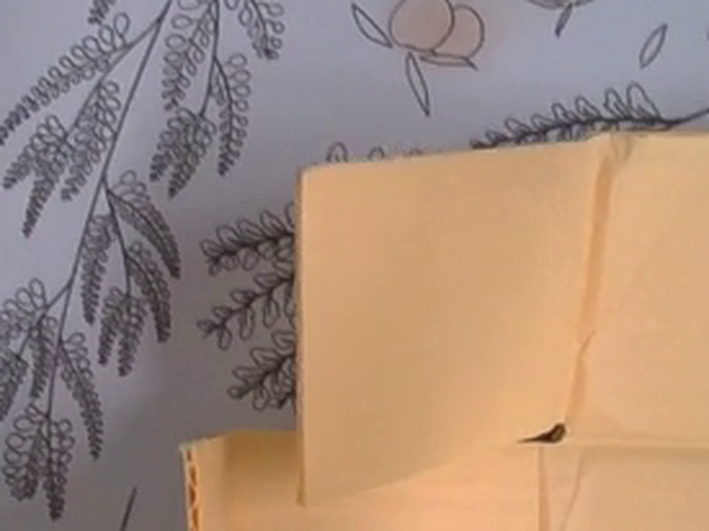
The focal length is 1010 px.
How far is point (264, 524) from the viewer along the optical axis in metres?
0.126

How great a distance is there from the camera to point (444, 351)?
11.3cm

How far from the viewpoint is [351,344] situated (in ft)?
0.344

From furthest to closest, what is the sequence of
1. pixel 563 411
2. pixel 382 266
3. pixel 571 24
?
pixel 571 24 → pixel 563 411 → pixel 382 266

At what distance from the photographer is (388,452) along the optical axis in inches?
4.36

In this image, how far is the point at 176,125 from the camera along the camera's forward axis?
147 millimetres

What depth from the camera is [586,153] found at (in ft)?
0.409

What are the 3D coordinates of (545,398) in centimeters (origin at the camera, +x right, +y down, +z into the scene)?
(2.3, 1.6, 12.7)

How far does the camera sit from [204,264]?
0.142 metres

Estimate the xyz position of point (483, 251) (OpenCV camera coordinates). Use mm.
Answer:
(14, -1, 114)

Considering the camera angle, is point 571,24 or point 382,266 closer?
point 382,266

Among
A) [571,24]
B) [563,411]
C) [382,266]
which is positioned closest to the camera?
[382,266]

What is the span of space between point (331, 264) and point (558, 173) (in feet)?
0.109

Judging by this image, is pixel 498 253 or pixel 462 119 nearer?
pixel 498 253

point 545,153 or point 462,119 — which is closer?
point 545,153

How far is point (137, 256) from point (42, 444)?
0.030 meters

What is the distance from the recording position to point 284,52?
15.0 cm

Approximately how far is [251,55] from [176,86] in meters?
0.012

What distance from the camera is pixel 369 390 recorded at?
0.352 ft

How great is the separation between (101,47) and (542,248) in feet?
0.239

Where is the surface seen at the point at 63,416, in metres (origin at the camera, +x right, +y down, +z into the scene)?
(-0.041, 0.021, 0.137)

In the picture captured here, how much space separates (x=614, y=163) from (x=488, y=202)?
0.88 inches

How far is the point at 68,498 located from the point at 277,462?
0.032 metres
